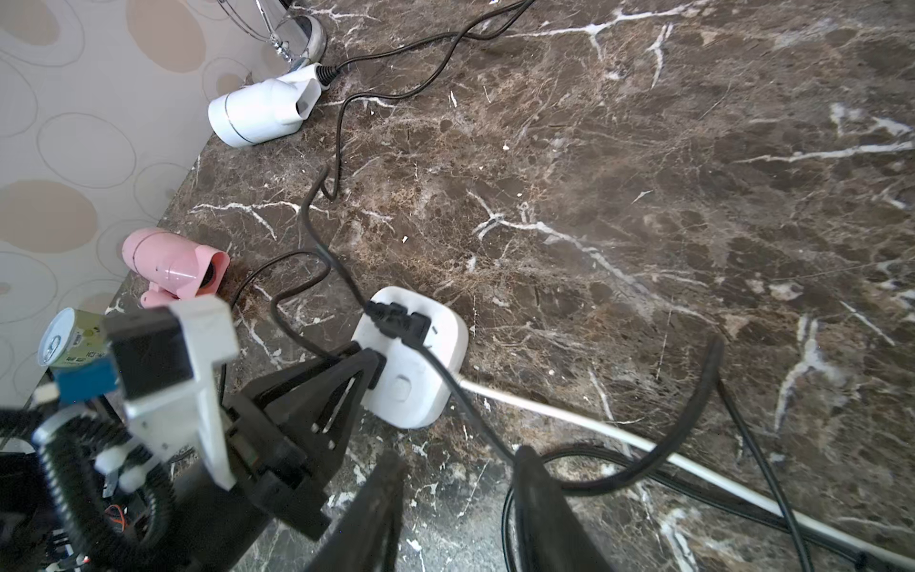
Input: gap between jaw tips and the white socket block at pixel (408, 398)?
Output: approximately 170 mm
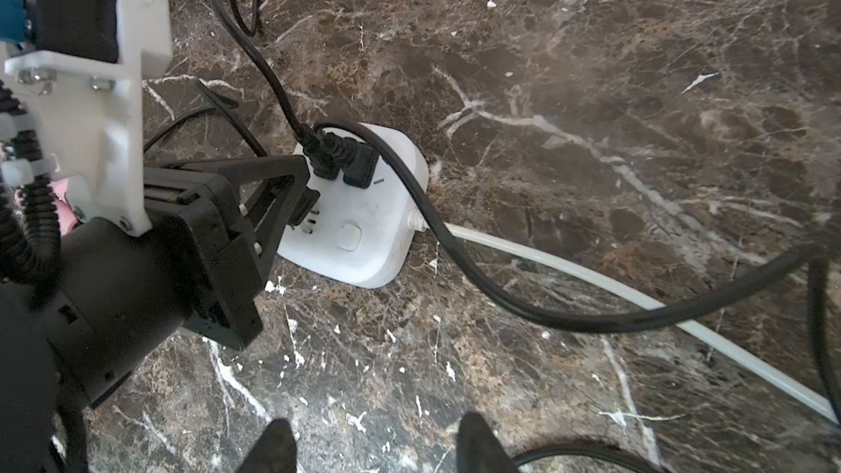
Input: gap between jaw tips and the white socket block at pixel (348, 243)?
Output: approximately 161 mm
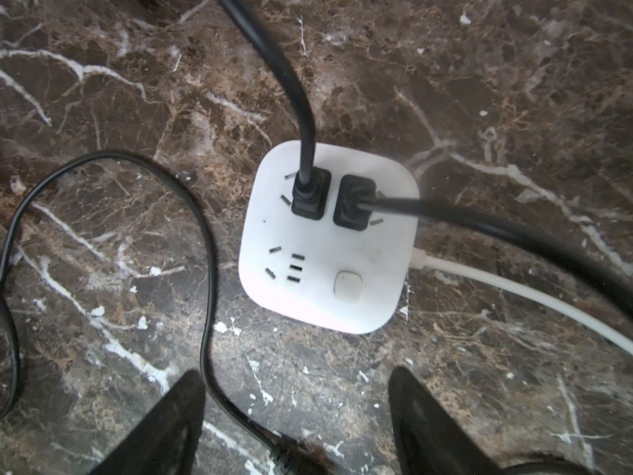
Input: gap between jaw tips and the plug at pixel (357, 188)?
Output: approximately 95 mm
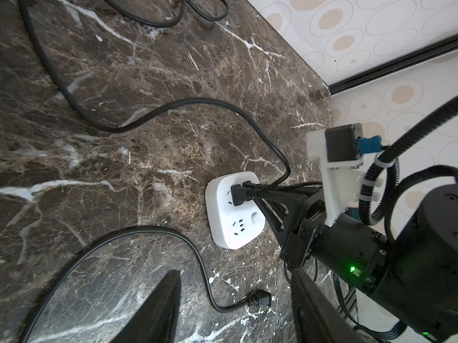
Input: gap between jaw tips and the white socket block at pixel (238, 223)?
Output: approximately 181 mm
